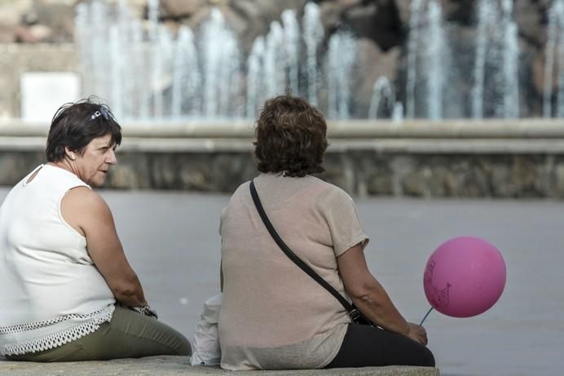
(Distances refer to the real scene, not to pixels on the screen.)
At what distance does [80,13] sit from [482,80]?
17.7 metres

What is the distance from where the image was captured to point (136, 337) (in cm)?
862

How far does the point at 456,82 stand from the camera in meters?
47.1

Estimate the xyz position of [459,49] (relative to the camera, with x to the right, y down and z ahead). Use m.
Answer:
(3.03, -2.37, 47.41)

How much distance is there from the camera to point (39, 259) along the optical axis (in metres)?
8.27

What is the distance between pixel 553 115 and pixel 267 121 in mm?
36027

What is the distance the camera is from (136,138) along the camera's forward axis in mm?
32781

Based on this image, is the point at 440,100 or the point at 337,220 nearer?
the point at 337,220

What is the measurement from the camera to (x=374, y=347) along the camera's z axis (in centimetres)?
786

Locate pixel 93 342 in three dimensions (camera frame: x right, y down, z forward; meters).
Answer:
(-0.57, 0.46, 8.35)

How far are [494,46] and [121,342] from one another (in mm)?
38634

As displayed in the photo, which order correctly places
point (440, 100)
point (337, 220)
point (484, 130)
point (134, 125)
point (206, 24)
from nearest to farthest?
point (337, 220) < point (484, 130) < point (134, 125) < point (440, 100) < point (206, 24)

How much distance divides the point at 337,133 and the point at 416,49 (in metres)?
19.3

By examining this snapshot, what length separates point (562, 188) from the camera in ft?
87.8

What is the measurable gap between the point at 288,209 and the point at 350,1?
41.6 m

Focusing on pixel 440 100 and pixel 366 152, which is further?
pixel 440 100

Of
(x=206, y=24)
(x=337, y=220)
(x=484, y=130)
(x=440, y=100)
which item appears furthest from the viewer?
(x=206, y=24)

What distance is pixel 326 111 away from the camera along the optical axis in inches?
1972

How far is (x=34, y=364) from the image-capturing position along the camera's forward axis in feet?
26.8

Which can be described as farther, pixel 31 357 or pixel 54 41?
pixel 54 41

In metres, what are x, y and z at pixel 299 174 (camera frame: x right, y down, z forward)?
(0.05, -0.04, 7.83)

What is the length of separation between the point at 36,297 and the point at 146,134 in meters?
24.3

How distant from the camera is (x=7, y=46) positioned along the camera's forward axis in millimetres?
58344
